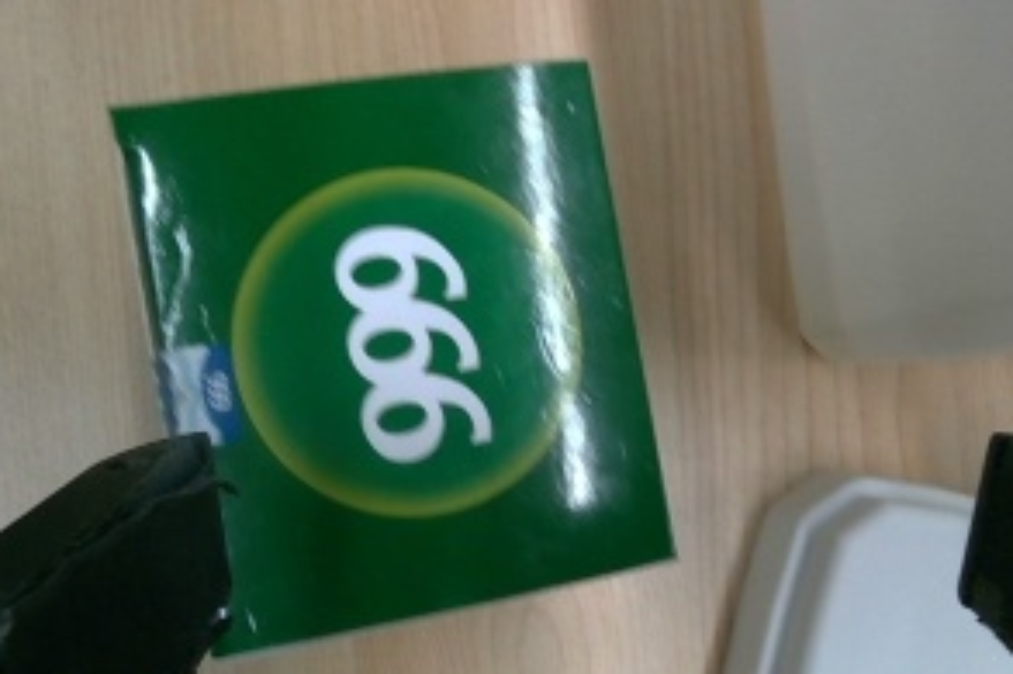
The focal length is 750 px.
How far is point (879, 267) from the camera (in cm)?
16.5
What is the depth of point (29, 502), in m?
0.177
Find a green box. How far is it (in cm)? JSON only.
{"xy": [378, 233], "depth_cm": 11.8}
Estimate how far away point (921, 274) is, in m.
0.152
